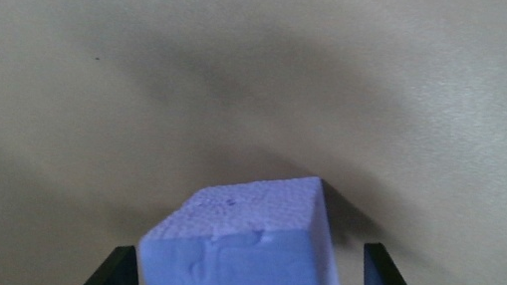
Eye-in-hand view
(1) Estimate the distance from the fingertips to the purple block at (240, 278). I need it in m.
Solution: ~0.049 metres
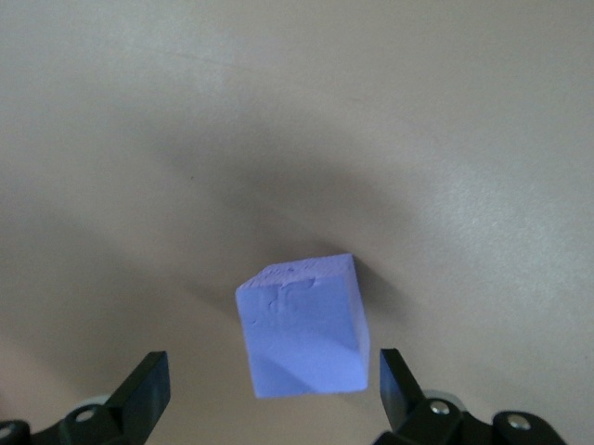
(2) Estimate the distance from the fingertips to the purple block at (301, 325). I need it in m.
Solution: ~0.019 metres
